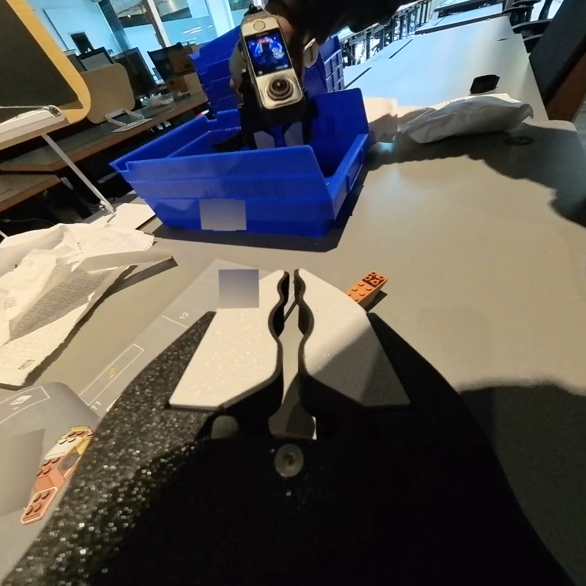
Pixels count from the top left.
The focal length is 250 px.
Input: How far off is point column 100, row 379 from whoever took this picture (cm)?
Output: ~21.1 centimeters.
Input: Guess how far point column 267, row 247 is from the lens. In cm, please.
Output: ~30.3 centimeters.
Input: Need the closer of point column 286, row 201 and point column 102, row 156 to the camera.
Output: Point column 286, row 201.
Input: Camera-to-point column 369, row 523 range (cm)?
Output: ~4.1 centimeters.
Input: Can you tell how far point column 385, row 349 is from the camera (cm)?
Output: ~7.9 centimeters.
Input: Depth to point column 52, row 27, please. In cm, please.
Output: ~484.8 centimeters.
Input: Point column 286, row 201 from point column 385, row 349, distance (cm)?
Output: ~22.5 centimeters.
